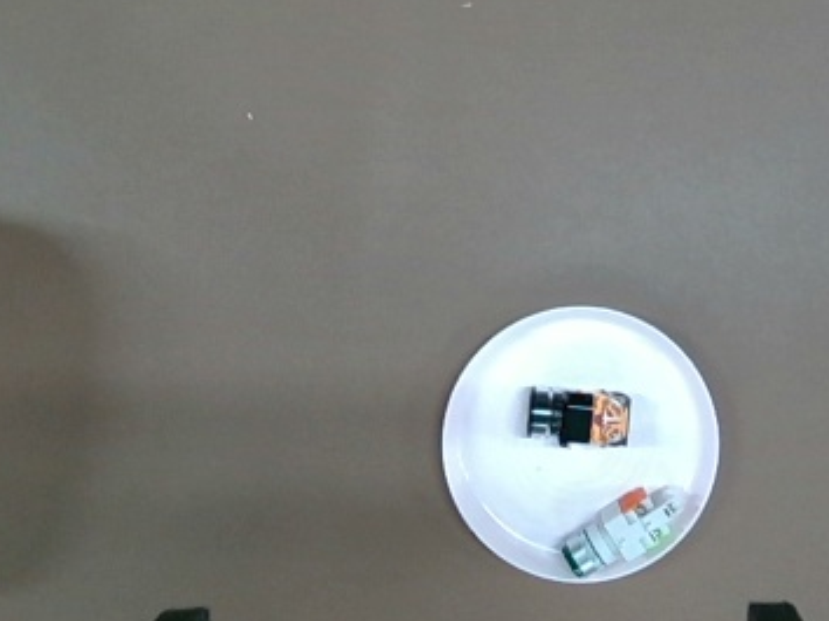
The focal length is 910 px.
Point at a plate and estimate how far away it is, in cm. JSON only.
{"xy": [525, 493], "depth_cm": 61.7}
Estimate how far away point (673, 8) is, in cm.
62.2
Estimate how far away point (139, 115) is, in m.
0.622
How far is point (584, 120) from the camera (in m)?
0.622
